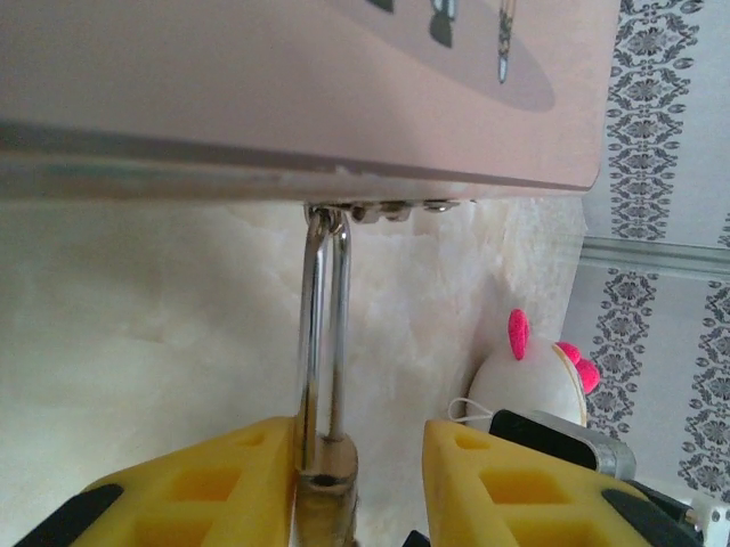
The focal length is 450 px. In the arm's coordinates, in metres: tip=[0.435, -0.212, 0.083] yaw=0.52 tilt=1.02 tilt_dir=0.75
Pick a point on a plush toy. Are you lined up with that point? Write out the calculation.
Plush toy: pixel (533, 373)
Going straight down, the gripper lands at: (166, 364)
Error right in the picture ≈ 0.234 m
Error up in the picture ≈ -0.086 m
Picture right, in the arm's axes = (cos(yaw), sin(yaw)) = (cos(0.52), sin(0.52)) = (0.868, 0.497)
Picture up, in the arm's axes = (-sin(yaw), cos(yaw)) = (-0.497, 0.868)
Move = error right × picture right + error up × picture up = 0.234 × (0.868, 0.497) + (-0.086) × (-0.497, 0.868) = (0.246, 0.042) m
New position = tip + move = (0.435, -0.212) + (0.246, 0.042) = (0.681, -0.170) m
Distance to move = √(0.246² + 0.042²) = 0.250 m
Lined up (within 0.02 m)? 0.250 ≥ 0.02, so no
